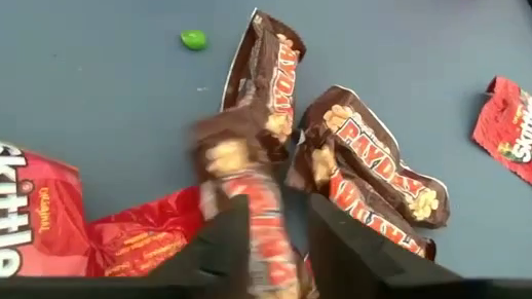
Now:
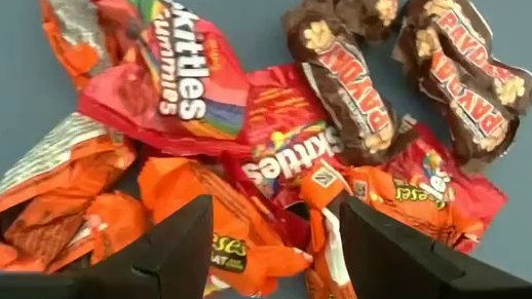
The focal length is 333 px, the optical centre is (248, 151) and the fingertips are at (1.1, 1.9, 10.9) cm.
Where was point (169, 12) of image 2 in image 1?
out of view
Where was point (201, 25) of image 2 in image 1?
[30, 169]
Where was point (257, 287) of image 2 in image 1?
out of view
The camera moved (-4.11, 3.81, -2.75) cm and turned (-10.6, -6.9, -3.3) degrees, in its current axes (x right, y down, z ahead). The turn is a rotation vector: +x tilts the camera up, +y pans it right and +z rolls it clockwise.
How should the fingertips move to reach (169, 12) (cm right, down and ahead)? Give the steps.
In image 1: out of view, so can't triangulate
Estimated depth ≈ 14.1 cm
Right of the camera = (x - centre x) * depth / focal length = (169 - 248) * 14.1 / 333 = -3.3 cm
Down from the camera = (y - centre y) * depth / focal length = (12 - 151) * 14.1 / 333 = -5.9 cm
Offset = (right, down, depth) - fingertips = (-3.3, -5.9, 14.1) - (1.1, 1.9, 10.9) = (-4.4, -7.8, 3.2) cm
Is that point where the fingertips would close? no
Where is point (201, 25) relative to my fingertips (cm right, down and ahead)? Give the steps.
In image 1: (30, 169)
Lens distortion: small
Corrected for the turn = (30, 169) rotated by (10.6, 6.9, 3.3) degrees = (83, 97)
Shift in x = 83 - 201 = -118 px
Pixels from centre = 83 - 248 = -165 px
Depth = (focal length * move right - pixels from centre * move ahead) / shift = (333 * (-4.11) - (-165) * (-2.75)) / (-118) = (-1368.63 - 453.75) / (-118) = -1822.38 / (-118) = 15.4 cm
Right of the camera = (x - centre x) * depth / focal length = (201 - 248) * 15.4 / 333 = -2.2 cm
Down from the camera = (y - centre y) * depth / focal length = (25 - 151) * 15.4 / 333 = -5.8 cm
Offset = (right, down, depth) - fingertips = (-2.2, -5.8, 15.4) - (1.1, 1.9, 10.9) = (-3.3, -7.7, 4.5) cm
Is that point where the fingertips would close? no
